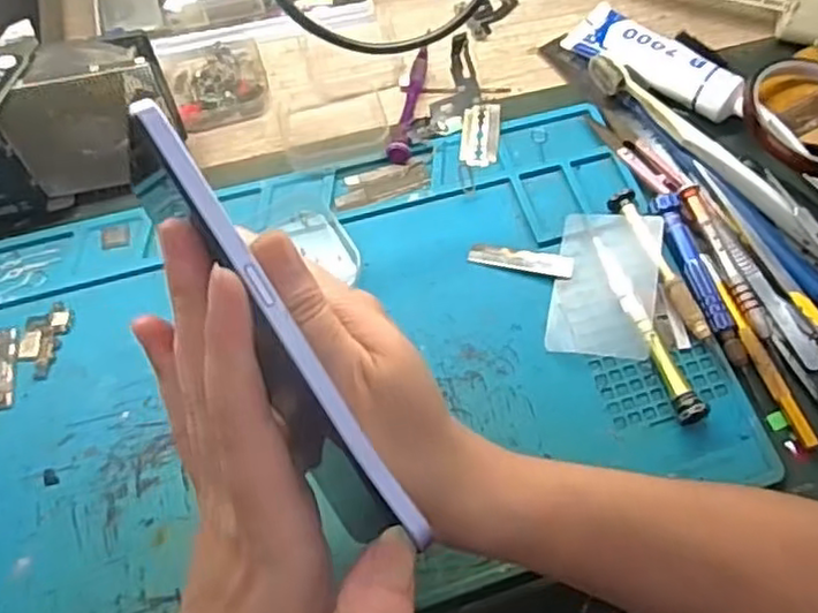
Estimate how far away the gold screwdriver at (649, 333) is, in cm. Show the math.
Opposite edges: (592, 242), (700, 421)
Actual size parallel to the image plane ≈ 10.9 cm
Size in pixels = √((700 - 592)² + (421 - 242)²) = 209 px
Focal length ≈ 760 px
Depth = focal length · actual size / size in pixels = 760 · 10.9 / 209 = 39.6 cm
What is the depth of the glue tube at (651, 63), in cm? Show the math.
Opposite edges: (570, 30), (743, 115)
Actual size parallel to the image plane ≈ 12.1 cm
Size in pixels = √((743 - 570)² + (115 - 30)²) = 193 px
Depth = focal length · actual size / size in pixels = 760 · 12.1 / 193 = 47.6 cm
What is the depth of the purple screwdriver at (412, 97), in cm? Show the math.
Opposite edges: (418, 50), (396, 165)
Actual size parallel to the image plane ≈ 7.2 cm
Size in pixels = √((418 - 396)² + (165 - 50)²) = 117 px
Depth = focal length · actual size / size in pixels = 760 · 7.2 / 117 = 46.8 cm
